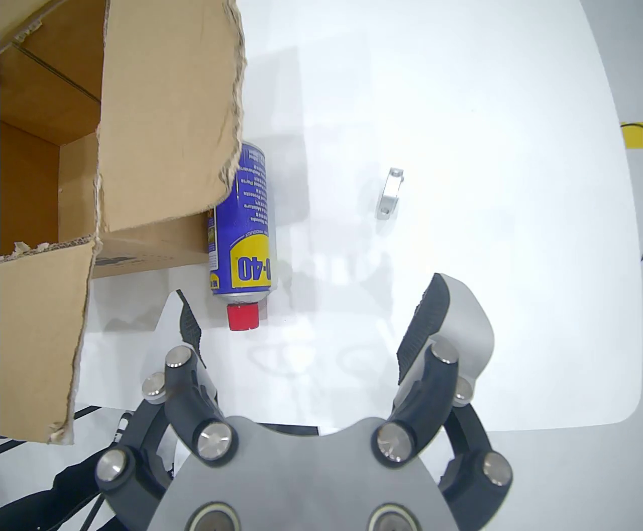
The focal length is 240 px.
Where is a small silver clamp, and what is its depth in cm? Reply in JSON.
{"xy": [389, 194], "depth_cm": 23.2}
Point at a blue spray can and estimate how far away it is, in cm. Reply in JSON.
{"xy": [241, 237], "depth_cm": 24.5}
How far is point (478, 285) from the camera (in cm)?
25.6
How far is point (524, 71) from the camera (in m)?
0.253
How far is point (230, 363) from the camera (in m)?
0.303
